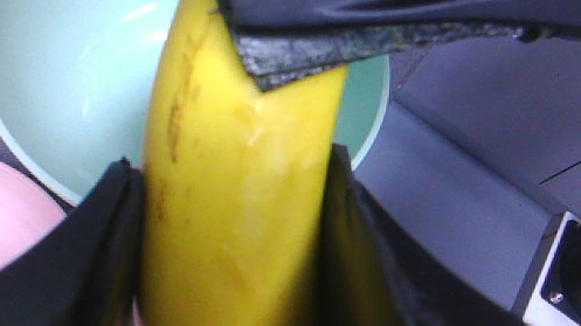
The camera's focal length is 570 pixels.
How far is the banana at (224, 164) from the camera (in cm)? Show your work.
Actual size ~ 3.6 cm
Edges: (143, 157), (325, 174)
Apparent size = sqrt((325 - 143)**2 + (174 - 157)**2) = 183 px
Distance from the camera = focal length * actual size / apparent size = 570 * 3.6 / 183 = 11.2 cm
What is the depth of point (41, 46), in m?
0.310
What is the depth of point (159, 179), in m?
0.110
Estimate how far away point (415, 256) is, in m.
0.087
